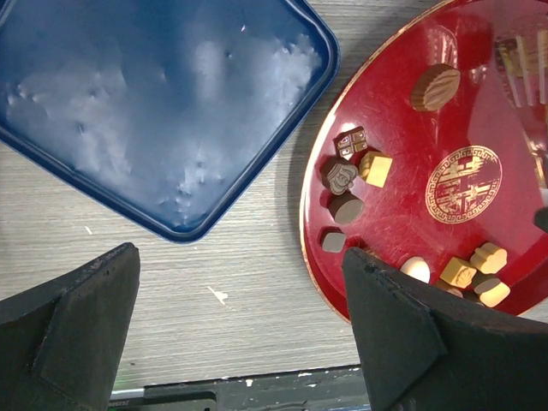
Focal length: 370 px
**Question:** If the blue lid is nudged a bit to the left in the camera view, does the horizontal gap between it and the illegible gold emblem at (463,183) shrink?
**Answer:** No

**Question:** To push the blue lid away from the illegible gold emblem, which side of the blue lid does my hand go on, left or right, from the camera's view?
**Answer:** Right

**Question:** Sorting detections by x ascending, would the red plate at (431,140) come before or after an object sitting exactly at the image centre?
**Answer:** After

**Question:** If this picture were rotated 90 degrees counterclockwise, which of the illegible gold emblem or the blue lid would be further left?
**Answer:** The blue lid

